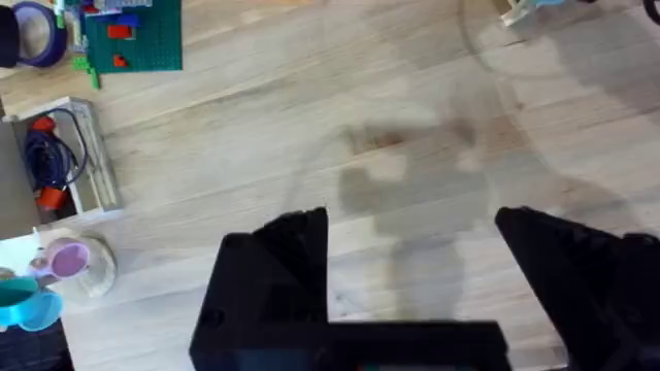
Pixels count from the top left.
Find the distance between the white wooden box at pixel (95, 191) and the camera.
22.7 inches.
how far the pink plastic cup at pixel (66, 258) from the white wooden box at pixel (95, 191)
4.2 inches.
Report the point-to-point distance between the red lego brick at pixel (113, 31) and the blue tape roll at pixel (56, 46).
4.1 inches.
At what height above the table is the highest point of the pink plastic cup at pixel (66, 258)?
3.3 inches.
